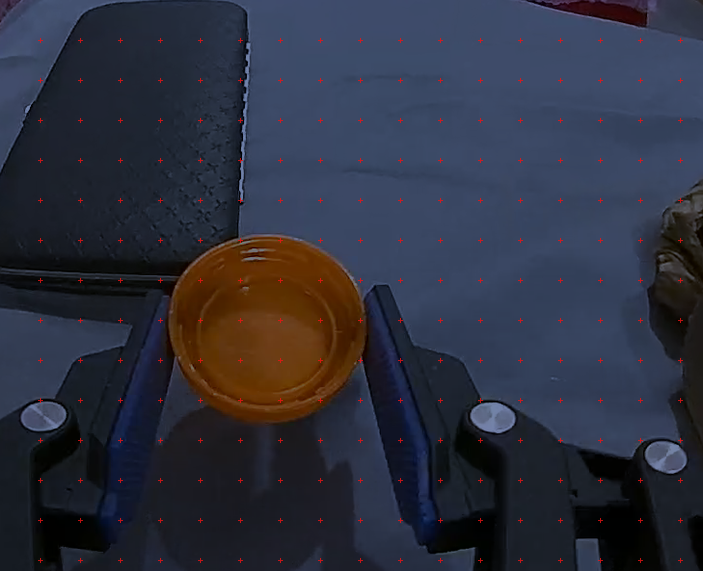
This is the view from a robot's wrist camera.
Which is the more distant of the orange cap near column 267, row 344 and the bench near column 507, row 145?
The bench.
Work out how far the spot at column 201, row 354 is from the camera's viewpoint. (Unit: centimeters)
Approximately 11.3 centimetres.
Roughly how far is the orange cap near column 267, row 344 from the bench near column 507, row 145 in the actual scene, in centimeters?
Approximately 14.5 centimetres.
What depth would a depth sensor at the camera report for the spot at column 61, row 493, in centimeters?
Approximately 6.6 centimetres.
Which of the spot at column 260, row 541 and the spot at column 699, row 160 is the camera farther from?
The spot at column 699, row 160.
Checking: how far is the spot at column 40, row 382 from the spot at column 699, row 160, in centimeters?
Approximately 26.0 centimetres.
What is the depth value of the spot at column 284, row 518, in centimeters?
Approximately 13.0 centimetres.
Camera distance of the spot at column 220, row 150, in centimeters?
Approximately 18.6 centimetres.
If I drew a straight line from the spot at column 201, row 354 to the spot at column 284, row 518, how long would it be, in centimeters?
Approximately 4.7 centimetres.
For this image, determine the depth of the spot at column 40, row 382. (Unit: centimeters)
Approximately 14.1 centimetres.
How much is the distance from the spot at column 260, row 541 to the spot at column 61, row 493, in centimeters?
Approximately 6.9 centimetres.
